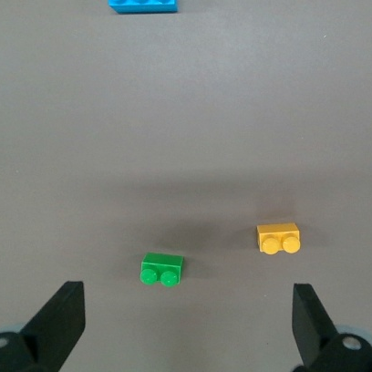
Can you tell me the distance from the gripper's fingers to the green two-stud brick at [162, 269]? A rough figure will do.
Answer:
41 centimeters
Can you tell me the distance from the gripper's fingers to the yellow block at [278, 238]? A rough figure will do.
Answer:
40 centimeters
